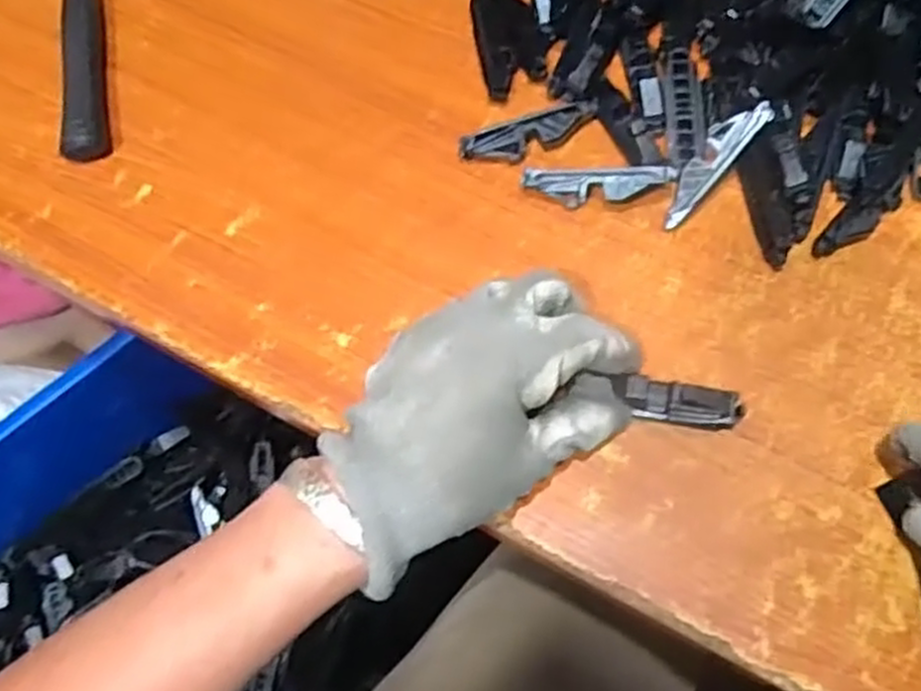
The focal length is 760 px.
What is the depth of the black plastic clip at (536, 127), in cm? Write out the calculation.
Edge pixels: (459, 156), (596, 110)
Actual size ≈ 8.1 cm
Apparent size = √((596 - 459)² + (156 - 110)²) = 145 px
Distance = focal length × actual size / apparent size = 760 × 8.1 / 145 = 42.5 cm
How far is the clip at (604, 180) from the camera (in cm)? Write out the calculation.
Edge pixels: (521, 181), (676, 178)
Actual size ≈ 8.4 cm
Apparent size = √((676 - 521)² + (181 - 178)²) = 155 px
Distance = focal length × actual size / apparent size = 760 × 8.4 / 155 = 41.2 cm
